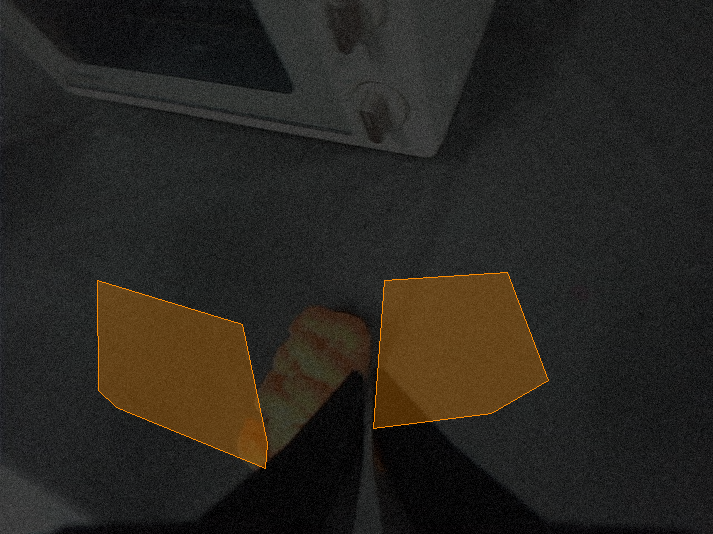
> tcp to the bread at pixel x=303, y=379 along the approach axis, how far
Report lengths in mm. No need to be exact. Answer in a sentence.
The bread at pixel x=303, y=379 lies ahead of the gripper tips, along the gripper axis, by 152 millimetres.
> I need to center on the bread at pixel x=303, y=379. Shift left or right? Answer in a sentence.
In the photo, the bread at pixel x=303, y=379 is found to the left of the gripper.
